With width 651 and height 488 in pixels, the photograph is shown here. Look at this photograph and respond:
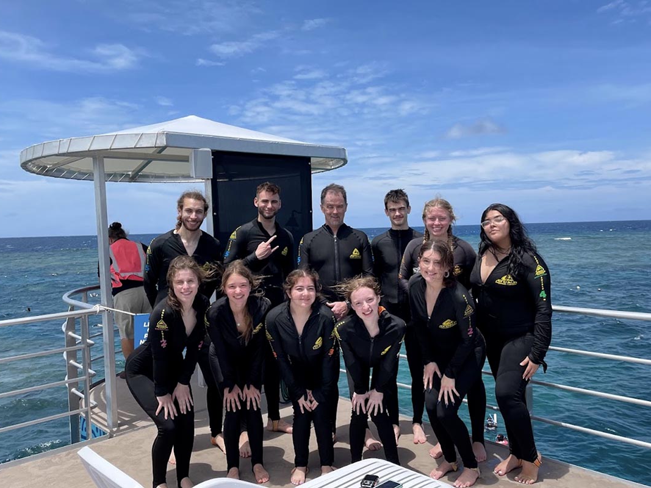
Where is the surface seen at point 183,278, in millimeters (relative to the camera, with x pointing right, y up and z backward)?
(-991, -241, -3631)

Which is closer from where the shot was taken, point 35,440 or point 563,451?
point 563,451

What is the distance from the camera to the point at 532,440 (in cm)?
361

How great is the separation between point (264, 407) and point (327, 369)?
1793 mm

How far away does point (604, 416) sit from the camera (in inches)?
490

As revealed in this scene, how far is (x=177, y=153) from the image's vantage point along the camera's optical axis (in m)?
5.29

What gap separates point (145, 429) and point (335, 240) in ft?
8.20

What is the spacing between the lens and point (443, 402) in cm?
358

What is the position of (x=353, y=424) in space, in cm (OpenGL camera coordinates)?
(20, -129, -371)

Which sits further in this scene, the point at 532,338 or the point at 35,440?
the point at 35,440

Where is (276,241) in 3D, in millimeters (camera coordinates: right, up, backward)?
(-433, 19, -4554)

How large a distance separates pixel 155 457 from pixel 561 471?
2843mm

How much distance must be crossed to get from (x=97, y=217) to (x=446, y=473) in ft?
12.2

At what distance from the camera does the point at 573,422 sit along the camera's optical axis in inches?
489

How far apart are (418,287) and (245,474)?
1899mm

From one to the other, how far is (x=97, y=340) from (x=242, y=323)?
17.4m

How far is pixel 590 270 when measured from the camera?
1782 inches

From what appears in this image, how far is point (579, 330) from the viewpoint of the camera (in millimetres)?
20264

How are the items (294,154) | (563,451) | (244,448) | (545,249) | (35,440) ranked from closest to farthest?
(244,448), (294,154), (563,451), (35,440), (545,249)

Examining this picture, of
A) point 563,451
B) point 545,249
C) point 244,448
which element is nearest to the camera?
point 244,448

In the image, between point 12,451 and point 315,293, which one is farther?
point 12,451

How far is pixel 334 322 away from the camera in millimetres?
3879

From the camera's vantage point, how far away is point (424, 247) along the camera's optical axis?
12.2 ft
